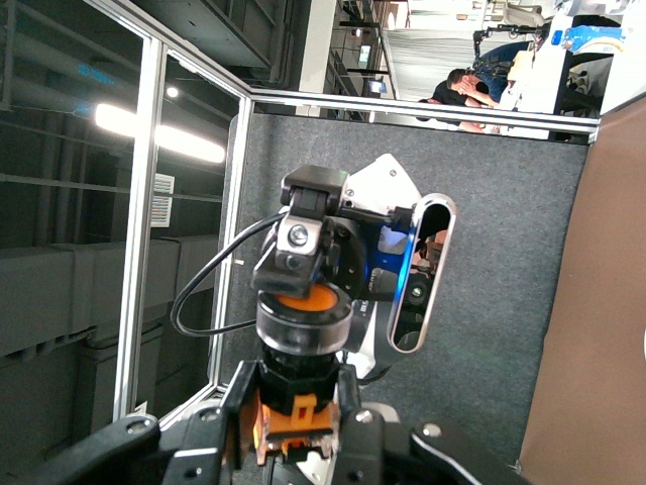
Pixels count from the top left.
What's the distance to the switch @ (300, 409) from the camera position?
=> 0.143 m
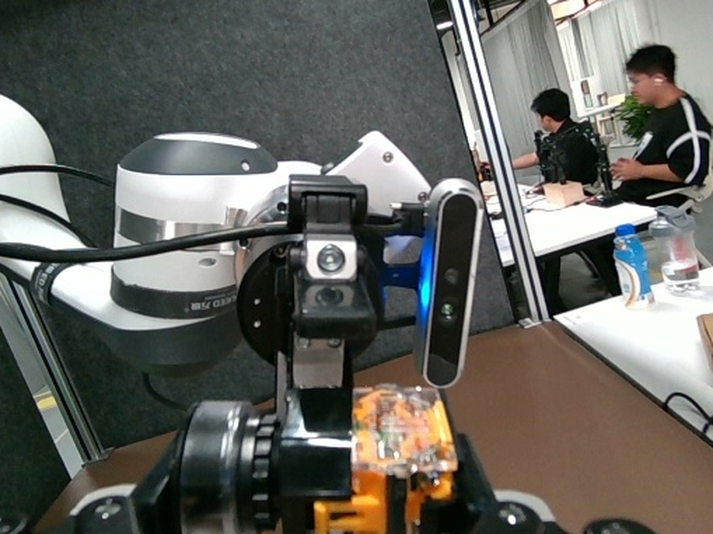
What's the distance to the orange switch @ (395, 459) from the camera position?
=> 0.122 m
